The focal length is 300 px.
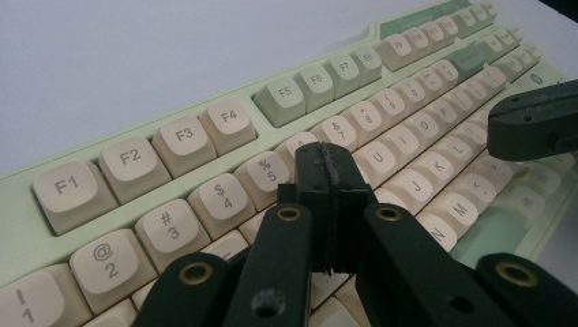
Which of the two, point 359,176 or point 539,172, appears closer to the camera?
point 359,176

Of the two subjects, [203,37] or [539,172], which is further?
[203,37]

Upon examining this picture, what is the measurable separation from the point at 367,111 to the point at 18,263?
0.135m

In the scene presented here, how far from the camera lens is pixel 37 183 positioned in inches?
3.30

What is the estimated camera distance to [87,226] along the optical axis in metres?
0.090

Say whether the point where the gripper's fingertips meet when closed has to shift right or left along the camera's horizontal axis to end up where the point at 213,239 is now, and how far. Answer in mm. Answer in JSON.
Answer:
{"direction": "left", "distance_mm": 35}

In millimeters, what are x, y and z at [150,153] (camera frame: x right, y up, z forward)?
(-46, 3, 98)

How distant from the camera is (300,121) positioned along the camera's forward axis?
5.19 inches

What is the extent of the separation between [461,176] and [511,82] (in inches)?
4.28

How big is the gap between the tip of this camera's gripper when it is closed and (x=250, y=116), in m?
0.040

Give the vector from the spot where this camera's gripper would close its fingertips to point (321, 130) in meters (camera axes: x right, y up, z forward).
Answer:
(0.003, 0.020, 0.011)

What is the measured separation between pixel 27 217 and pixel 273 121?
0.293 feet

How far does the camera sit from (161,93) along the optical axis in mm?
163

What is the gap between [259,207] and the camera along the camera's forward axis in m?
0.104

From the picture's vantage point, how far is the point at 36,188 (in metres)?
0.083

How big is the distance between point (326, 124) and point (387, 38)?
7.8cm

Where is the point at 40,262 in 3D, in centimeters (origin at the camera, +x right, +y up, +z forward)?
(-7.0, -2.8, 8.3)

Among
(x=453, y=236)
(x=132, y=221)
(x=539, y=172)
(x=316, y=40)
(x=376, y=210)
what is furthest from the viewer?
(x=316, y=40)

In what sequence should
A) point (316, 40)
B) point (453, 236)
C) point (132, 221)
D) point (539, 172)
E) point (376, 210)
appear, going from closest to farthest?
1. point (376, 210)
2. point (132, 221)
3. point (453, 236)
4. point (539, 172)
5. point (316, 40)

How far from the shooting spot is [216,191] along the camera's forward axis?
0.323ft

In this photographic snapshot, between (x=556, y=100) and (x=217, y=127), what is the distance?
0.137m

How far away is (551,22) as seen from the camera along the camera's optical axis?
0.340 metres

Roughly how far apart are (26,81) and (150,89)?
0.192 ft

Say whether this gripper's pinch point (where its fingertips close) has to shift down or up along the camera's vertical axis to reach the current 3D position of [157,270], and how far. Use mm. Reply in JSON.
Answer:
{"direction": "down", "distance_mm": 26}

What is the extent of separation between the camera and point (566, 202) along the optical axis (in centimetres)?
15.3

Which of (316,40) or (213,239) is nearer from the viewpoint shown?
(213,239)

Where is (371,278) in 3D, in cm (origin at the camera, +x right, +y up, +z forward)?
(2.0, -2.8, 7.1)
